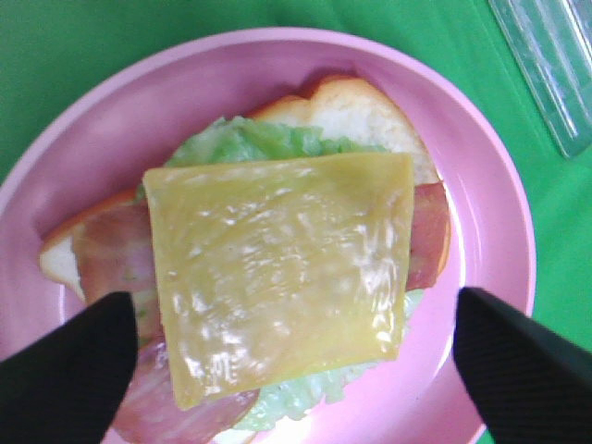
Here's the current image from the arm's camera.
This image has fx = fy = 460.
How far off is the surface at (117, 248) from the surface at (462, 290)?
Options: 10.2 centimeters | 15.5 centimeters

10.2 centimeters

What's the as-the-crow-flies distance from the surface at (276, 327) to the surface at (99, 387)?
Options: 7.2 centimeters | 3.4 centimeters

7.2 centimeters

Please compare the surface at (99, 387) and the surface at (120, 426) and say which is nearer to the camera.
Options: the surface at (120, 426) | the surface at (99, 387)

the surface at (99, 387)

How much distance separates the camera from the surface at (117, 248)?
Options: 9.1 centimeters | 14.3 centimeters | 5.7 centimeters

14.3 centimeters

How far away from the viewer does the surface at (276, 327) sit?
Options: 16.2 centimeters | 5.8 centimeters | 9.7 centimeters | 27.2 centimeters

16.2 centimeters

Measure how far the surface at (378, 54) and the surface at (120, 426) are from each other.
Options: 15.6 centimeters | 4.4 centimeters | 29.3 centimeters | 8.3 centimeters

15.6 centimeters

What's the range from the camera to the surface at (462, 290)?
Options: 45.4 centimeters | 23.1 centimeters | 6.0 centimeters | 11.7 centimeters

11.7 centimeters

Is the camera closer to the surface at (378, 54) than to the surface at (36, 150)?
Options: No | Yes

No

